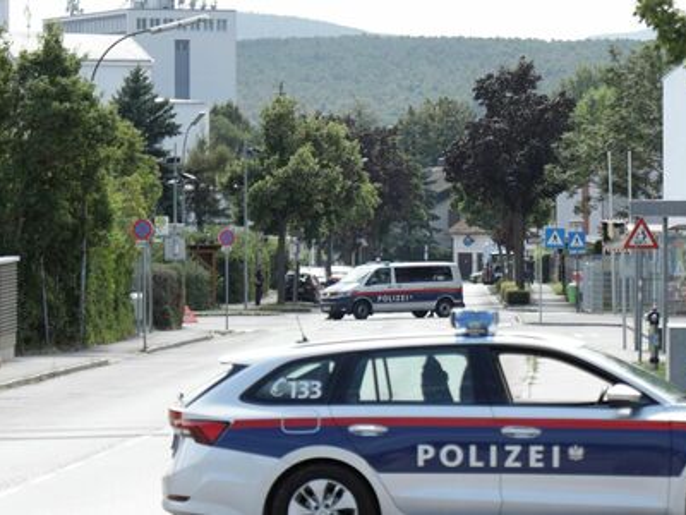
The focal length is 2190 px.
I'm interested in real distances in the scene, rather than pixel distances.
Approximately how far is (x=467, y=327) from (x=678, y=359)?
13513 mm

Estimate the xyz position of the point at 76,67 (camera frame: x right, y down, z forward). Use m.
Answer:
(-5.84, -4.16, 48.30)

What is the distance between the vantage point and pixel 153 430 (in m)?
25.4

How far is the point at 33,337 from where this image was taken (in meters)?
47.7

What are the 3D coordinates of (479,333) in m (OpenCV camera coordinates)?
(0.84, 0.47, 13.46)

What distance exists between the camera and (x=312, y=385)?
43.8ft

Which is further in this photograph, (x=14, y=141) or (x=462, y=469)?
(x=14, y=141)

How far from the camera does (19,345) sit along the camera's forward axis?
47.2 meters

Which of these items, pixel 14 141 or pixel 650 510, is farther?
pixel 14 141

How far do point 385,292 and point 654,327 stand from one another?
3431cm

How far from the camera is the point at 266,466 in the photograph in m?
13.1

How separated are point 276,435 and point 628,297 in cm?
6512

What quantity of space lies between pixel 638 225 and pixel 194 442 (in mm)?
28994

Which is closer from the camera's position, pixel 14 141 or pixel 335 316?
pixel 14 141

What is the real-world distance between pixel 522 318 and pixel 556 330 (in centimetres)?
1073

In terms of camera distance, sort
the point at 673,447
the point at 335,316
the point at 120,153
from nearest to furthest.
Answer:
the point at 673,447 < the point at 120,153 < the point at 335,316

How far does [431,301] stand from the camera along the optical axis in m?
73.4

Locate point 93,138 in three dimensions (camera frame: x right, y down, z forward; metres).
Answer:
(-5.43, -2.59, 47.90)

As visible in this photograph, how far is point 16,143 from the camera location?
1864 inches

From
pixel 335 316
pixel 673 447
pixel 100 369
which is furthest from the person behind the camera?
pixel 335 316

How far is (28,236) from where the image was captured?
156 ft

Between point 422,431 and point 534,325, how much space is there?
48.1 m

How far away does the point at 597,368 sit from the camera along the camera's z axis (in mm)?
13250
